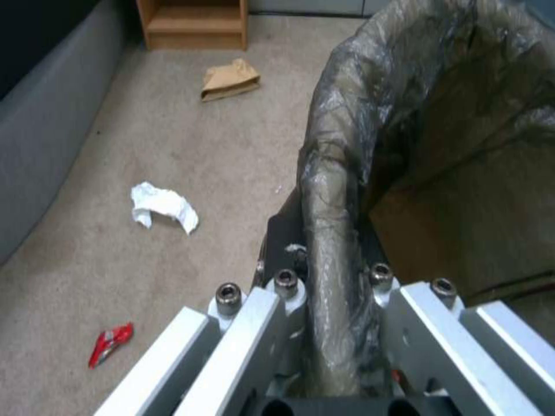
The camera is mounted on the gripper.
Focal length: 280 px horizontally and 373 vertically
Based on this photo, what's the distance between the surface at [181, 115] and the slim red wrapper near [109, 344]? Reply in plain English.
~55.2cm

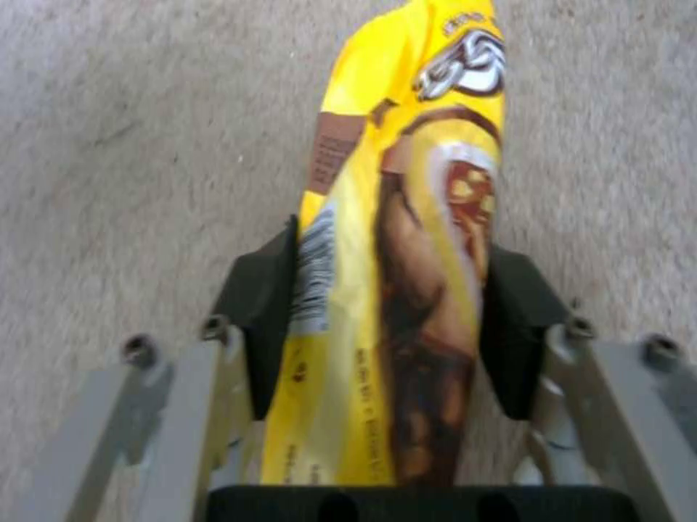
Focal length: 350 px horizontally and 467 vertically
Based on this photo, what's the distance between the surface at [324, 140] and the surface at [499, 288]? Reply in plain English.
~6.8cm

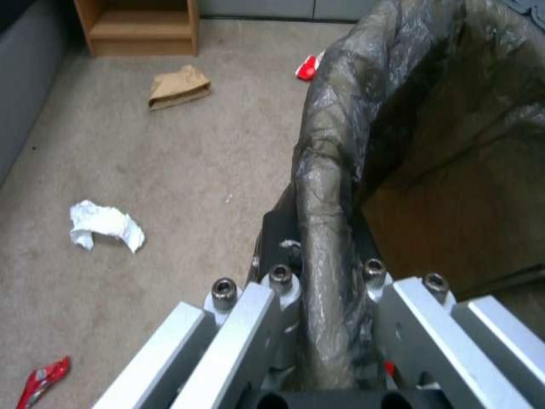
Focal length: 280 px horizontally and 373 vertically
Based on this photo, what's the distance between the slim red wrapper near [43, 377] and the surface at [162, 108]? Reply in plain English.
~61.1cm

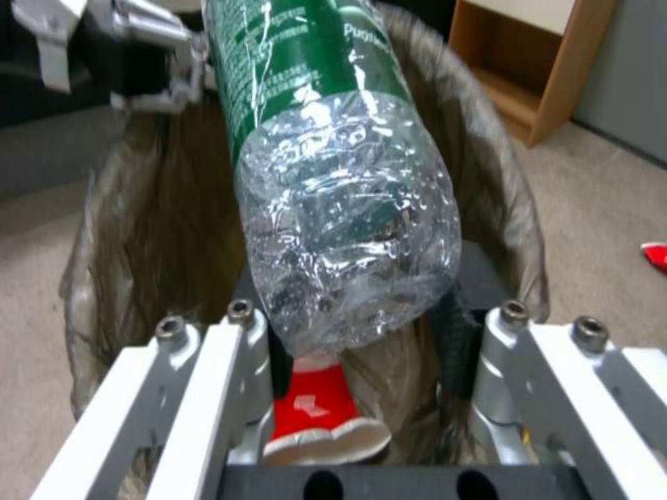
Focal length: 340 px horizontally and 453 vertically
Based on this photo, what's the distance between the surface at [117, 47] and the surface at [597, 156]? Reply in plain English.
~130.4cm

